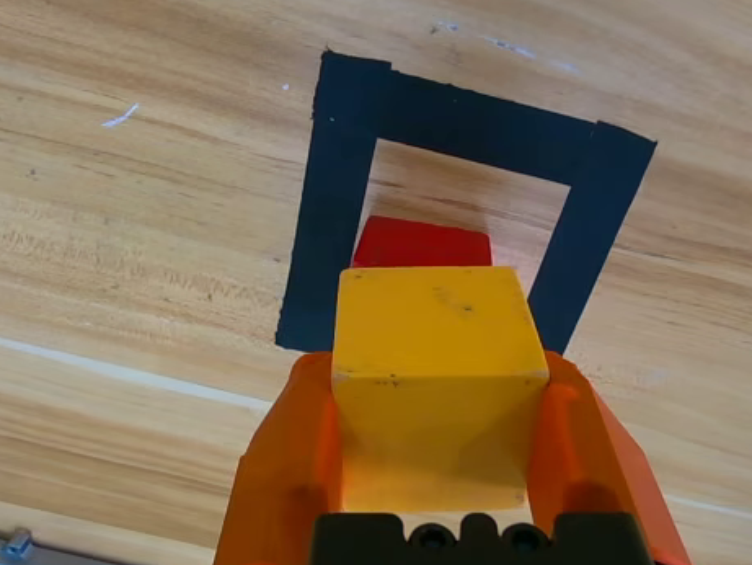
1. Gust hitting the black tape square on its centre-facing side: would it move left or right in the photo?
Right.
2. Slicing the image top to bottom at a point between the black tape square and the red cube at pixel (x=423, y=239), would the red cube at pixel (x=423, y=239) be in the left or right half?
Left.
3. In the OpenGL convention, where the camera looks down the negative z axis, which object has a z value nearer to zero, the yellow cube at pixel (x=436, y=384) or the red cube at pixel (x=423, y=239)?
The yellow cube.
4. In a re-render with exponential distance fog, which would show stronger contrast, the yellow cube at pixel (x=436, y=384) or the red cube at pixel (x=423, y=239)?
The yellow cube.
